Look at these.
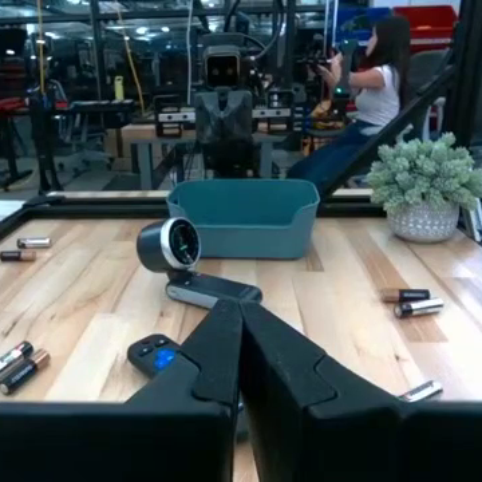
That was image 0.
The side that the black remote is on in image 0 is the left.
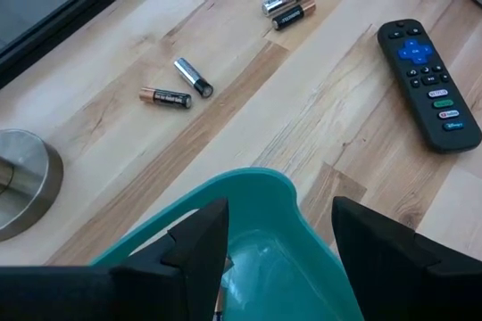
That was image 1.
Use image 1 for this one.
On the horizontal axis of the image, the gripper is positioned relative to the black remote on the left.
